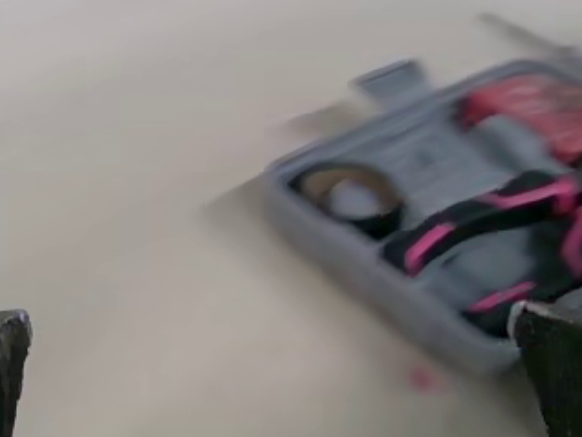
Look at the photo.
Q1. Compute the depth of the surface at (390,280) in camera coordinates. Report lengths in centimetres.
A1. 25.6 cm

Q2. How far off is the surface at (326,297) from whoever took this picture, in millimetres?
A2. 265 mm

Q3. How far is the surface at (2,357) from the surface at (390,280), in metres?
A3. 0.184 m

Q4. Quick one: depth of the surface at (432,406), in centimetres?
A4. 23.0 cm

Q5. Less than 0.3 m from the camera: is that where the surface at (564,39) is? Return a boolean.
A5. false

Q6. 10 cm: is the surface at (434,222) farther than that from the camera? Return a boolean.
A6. true

